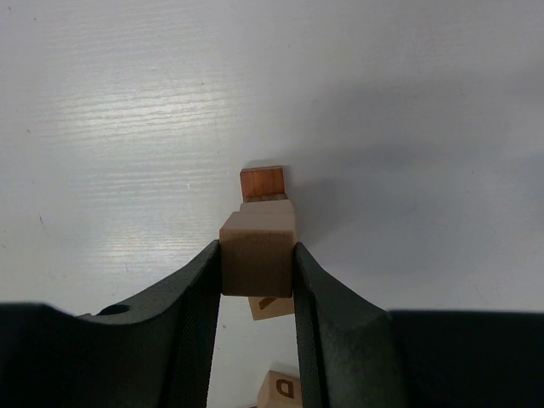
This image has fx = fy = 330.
Is the lettered block at (280, 391) to the gripper's left or to its right?
Answer: right
fingertips—the tan cube at (257, 241) distance?
Answer: ~0.4 centimetres
